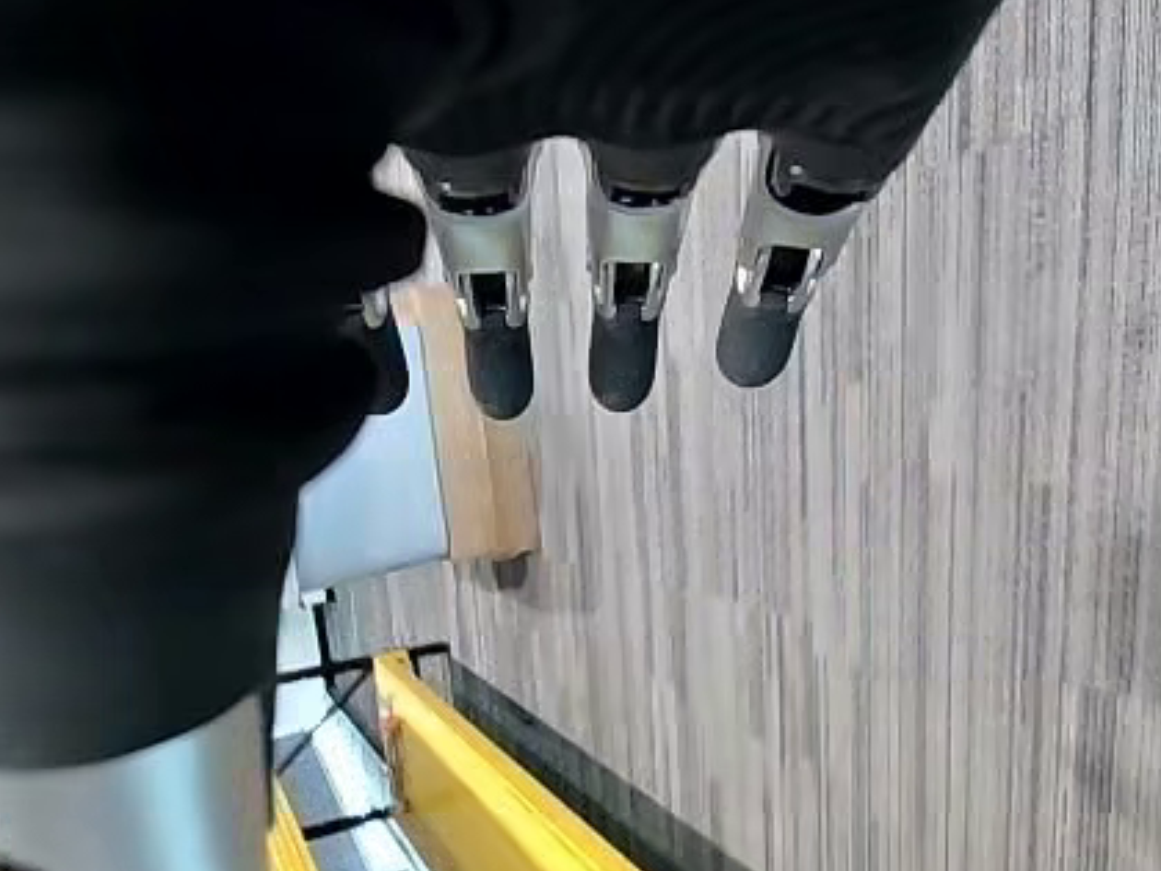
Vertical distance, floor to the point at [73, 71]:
59cm
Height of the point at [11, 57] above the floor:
59cm
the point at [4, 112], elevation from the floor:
59cm
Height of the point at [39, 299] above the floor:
59cm
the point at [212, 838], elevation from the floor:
58cm
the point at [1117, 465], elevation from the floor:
0cm
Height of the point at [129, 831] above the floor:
59cm
